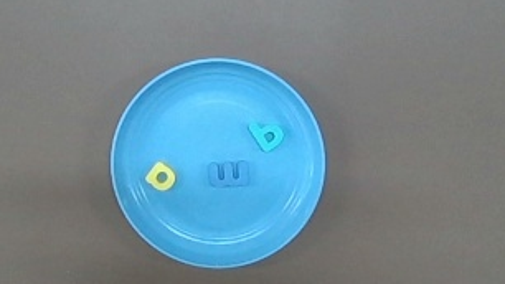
What's the distance from my viewpoint to the blue plate?
[A] 28 cm [B] 61 cm [C] 290 cm [D] 133 cm
Answer:
B
Is the blue plate small enough across to fit a 43 cm opening?
[A] No [B] Yes
Answer:
B
